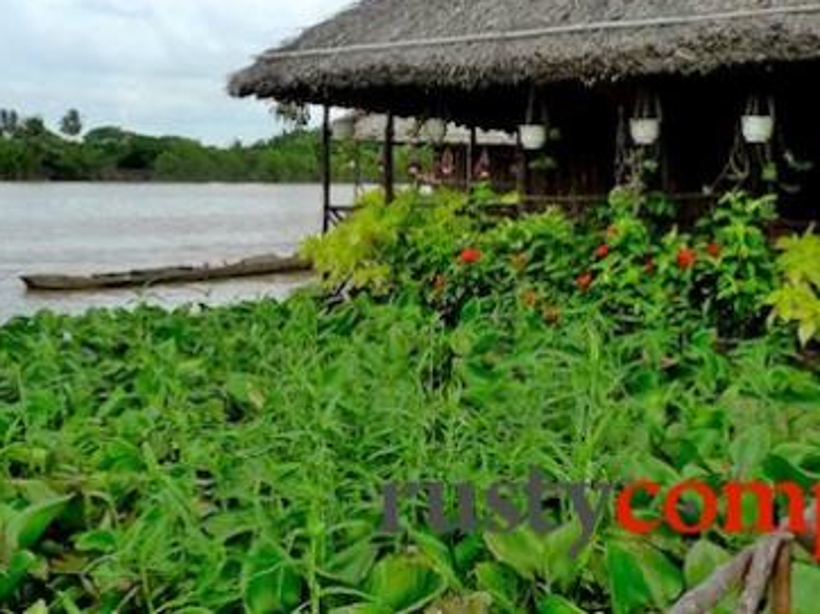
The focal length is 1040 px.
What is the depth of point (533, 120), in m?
6.008
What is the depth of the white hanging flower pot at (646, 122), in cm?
542.2
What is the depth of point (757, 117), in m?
5.020
